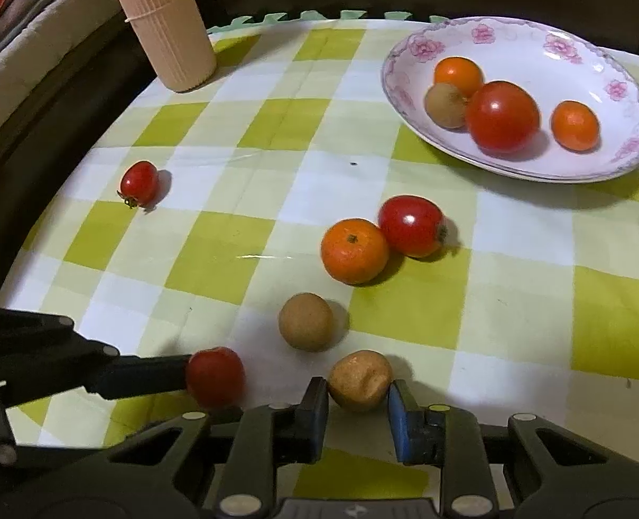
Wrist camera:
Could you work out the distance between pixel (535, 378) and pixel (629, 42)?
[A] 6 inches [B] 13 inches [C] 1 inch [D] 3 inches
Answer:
B
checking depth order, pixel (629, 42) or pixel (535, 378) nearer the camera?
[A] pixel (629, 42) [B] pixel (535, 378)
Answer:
B
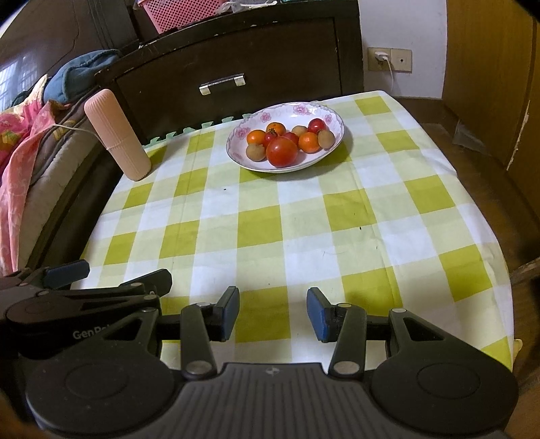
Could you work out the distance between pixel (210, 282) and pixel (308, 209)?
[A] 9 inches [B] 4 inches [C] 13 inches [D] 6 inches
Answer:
D
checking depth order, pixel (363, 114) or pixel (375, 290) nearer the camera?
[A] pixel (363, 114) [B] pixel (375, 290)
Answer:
B
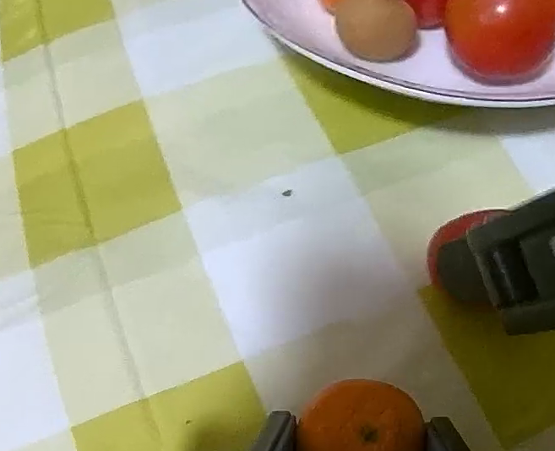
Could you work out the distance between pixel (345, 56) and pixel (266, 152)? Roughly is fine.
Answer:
2 inches.
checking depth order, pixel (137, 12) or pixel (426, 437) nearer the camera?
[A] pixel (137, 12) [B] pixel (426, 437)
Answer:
B
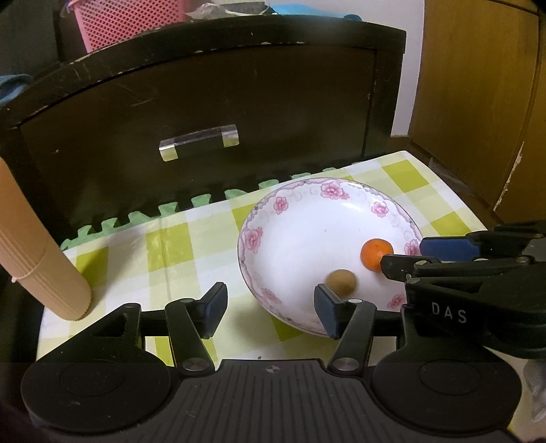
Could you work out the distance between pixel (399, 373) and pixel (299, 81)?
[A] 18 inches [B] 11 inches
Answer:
B
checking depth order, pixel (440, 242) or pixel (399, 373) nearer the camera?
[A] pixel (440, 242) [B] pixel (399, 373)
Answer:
B
